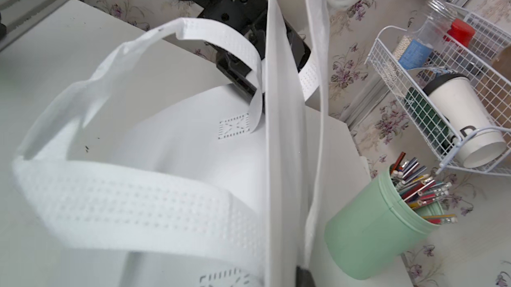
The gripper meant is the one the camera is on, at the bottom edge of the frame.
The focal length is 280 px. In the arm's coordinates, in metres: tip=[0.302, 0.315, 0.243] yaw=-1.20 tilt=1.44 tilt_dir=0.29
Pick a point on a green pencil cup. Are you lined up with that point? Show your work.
Green pencil cup: at (377, 228)
Where the gripper would land if lowered straight down: (287, 284)
Offset right in the image: about 0.234 m
Offset up in the image: about 0.194 m
Image right, in the arm's axes = (cos(yaw), sin(yaw)) = (cos(-1.20), sin(-1.20)) = (0.362, -0.932)
Image up, in the arm's axes = (-sin(yaw), cos(yaw)) = (0.932, 0.362)
Move = offset right * image right + offset up * image up = 0.234 * (0.362, -0.932) + 0.194 * (0.932, 0.362) = (0.266, -0.148) m
Goal = tip + move = (0.302, 0.315) + (0.266, -0.148) = (0.568, 0.167) m
Length of the move = sqrt(0.266^2 + (-0.148)^2) = 0.304 m
Lined up (within 0.02 m)? 0.304 >= 0.02, so no
